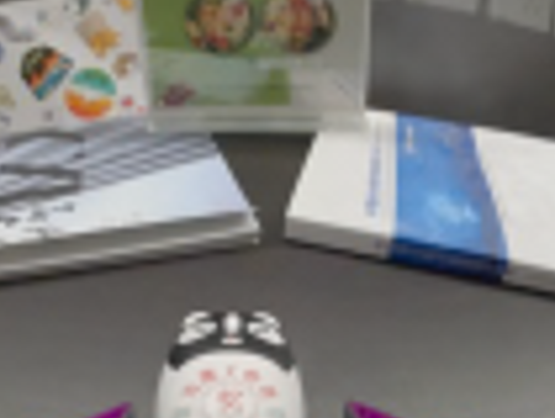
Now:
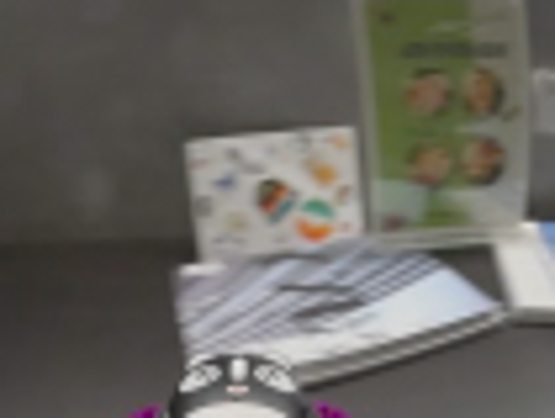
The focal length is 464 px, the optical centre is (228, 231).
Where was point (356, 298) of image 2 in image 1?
[76, 184]
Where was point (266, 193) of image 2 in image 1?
[34, 63]
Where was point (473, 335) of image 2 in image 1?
[200, 249]
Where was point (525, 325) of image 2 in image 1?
[304, 246]
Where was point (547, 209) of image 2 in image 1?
[417, 102]
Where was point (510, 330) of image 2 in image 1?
[274, 250]
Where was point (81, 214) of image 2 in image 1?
out of view
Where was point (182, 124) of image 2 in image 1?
out of view
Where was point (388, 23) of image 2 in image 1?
out of view
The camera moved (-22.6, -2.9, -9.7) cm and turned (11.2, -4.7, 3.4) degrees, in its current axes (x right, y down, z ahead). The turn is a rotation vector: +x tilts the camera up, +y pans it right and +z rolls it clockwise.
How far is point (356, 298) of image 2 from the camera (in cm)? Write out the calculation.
Same point in image 1: (76, 184)
Lens distortion: too large to triangulate
Estimated depth ≈ 45.8 cm
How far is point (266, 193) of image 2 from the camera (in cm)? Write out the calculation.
Same point in image 1: (34, 63)
Lens distortion: too large to triangulate
Estimated depth ≈ 57.7 cm
